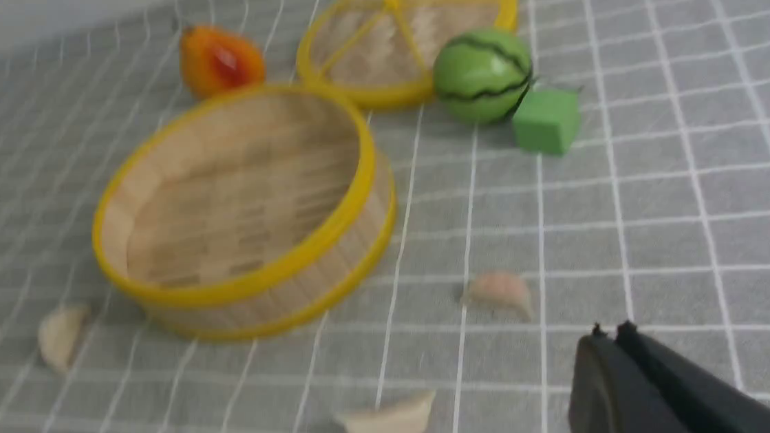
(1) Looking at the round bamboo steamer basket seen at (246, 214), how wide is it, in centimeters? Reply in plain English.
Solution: The round bamboo steamer basket seen at (246, 214) has a width of 19 centimeters.
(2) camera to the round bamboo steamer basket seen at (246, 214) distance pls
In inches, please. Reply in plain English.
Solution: The z-distance from the camera to the round bamboo steamer basket seen at (246, 214) is 19 inches.
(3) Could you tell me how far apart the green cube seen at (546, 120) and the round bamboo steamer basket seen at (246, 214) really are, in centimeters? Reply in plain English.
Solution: Measured point to point, the green cube seen at (546, 120) and the round bamboo steamer basket seen at (246, 214) are 23 centimeters apart.
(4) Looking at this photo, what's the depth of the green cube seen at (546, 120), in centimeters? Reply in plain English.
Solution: The green cube seen at (546, 120) sits 43 centimeters from the camera.
